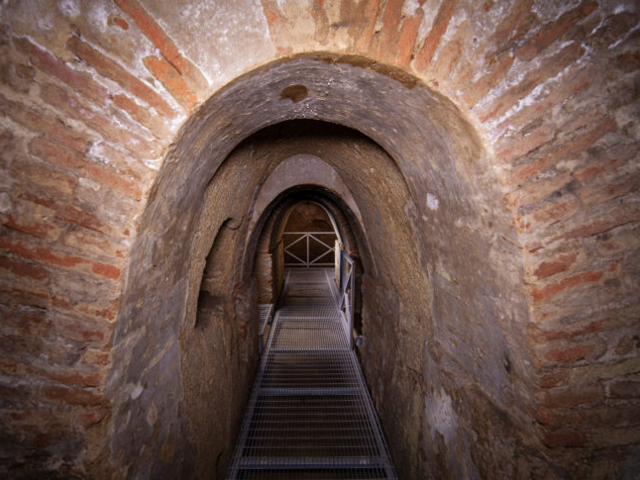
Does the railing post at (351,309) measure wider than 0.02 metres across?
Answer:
Yep.
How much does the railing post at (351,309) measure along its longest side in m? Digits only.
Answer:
1.00
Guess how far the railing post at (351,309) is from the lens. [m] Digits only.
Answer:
4.45
